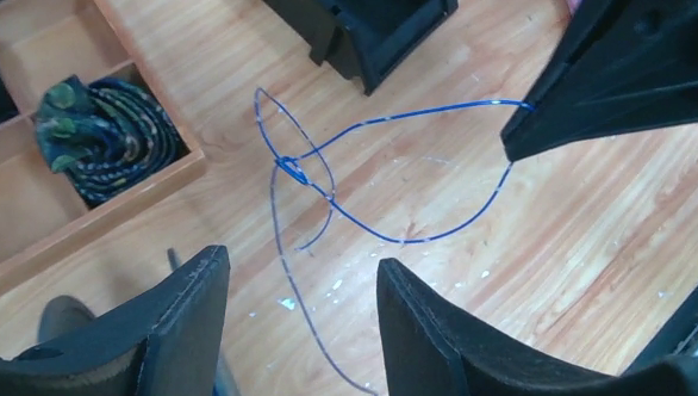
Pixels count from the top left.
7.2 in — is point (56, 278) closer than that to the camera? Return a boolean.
false
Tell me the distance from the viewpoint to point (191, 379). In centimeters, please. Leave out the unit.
10.1
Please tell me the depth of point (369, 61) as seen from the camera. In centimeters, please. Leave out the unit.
40.1
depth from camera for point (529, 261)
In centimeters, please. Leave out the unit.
45.1
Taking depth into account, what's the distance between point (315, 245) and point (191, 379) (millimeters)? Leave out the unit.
310
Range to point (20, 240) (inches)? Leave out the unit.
14.0
